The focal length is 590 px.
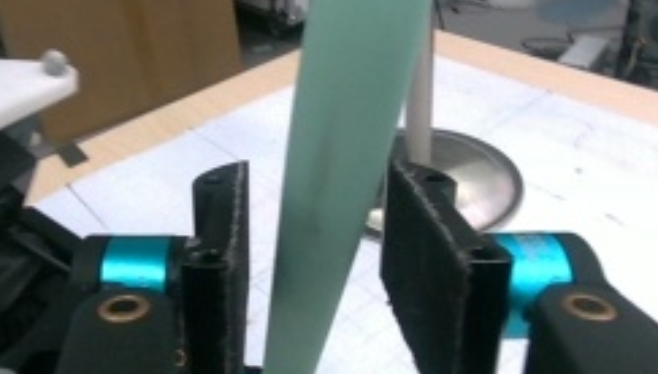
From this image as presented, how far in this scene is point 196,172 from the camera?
477 mm

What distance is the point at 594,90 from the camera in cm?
57.2

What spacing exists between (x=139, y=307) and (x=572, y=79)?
0.59m

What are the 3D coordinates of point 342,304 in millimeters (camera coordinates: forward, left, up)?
(353, -7, -70)

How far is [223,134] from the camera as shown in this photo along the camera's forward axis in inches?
20.73

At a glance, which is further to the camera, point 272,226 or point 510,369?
point 272,226

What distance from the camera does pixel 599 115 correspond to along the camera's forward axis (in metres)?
0.51

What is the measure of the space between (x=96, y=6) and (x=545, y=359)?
1.76 m

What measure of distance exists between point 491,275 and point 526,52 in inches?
87.63

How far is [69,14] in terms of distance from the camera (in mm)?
1556

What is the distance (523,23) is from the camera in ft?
7.71

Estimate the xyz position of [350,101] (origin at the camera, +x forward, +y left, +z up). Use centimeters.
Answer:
(8.7, -0.3, 1.2)

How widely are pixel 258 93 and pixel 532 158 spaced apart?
27.6 centimetres

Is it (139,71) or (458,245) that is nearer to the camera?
(458,245)

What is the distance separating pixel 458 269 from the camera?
0.250ft

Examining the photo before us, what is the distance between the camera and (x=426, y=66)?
39.0cm

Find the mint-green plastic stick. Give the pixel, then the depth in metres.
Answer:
(345, 109), 0.088 metres

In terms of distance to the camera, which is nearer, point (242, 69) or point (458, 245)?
point (458, 245)
